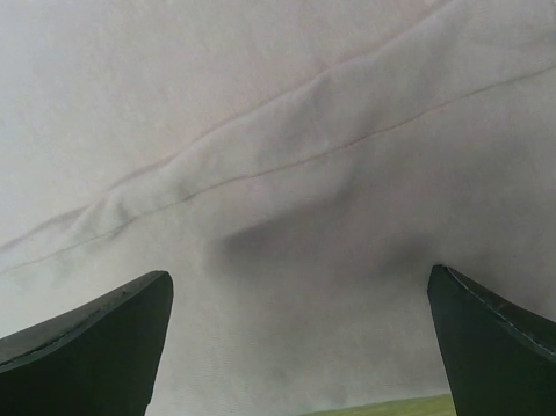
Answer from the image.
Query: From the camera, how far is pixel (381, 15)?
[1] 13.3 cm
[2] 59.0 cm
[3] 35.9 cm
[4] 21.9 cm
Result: 1
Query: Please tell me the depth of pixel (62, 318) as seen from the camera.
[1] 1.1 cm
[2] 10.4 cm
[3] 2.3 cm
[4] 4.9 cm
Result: 2
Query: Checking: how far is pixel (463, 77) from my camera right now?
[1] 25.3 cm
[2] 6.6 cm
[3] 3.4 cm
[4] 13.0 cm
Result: 4
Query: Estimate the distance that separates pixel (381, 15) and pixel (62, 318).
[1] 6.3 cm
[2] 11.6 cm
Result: 2
